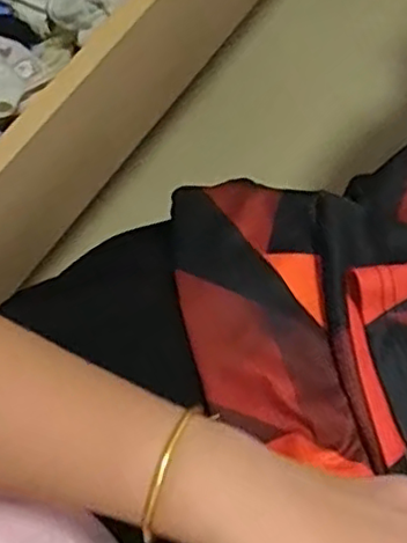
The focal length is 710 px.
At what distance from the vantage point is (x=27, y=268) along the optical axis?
607 mm

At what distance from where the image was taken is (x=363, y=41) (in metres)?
1.148

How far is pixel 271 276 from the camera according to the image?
0.449 meters

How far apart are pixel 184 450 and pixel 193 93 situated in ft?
2.766

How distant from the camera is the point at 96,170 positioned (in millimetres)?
625

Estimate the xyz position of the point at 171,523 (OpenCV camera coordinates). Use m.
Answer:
(-0.014, 0.107, 0.311)

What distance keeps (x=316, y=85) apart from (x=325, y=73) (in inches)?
1.19

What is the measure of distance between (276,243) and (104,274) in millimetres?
125

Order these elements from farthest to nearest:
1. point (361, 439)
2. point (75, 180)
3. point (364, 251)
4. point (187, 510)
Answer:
1. point (75, 180)
2. point (364, 251)
3. point (361, 439)
4. point (187, 510)

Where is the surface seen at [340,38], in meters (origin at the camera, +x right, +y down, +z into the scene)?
(0.220, -0.375, 1.142)

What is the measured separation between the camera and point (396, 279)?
0.426 metres

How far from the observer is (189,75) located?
2.224 ft

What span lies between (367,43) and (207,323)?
85.8cm

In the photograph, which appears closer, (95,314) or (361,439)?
(361,439)

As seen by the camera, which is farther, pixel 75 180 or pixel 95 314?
pixel 75 180

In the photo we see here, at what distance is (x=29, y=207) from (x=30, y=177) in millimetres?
36

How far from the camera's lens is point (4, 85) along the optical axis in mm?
516

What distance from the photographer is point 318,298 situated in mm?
441

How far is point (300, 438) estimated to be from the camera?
1.354 ft

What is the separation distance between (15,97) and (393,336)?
313 mm

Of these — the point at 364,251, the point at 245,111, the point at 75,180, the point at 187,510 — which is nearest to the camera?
the point at 187,510

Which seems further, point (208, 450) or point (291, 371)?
point (291, 371)

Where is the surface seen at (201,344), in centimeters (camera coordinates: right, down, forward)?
(-0.2, 4.4, 43.5)
